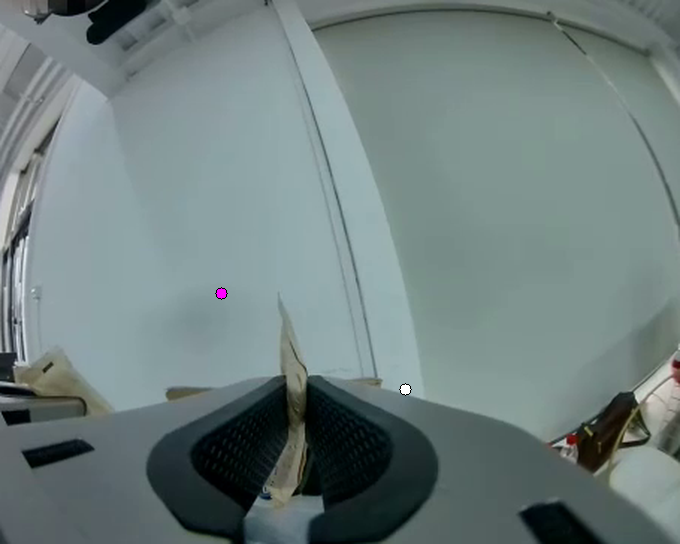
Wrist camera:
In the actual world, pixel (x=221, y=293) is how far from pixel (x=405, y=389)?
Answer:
About 505 millimetres apart.
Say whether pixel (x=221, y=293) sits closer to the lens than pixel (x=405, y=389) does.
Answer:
No
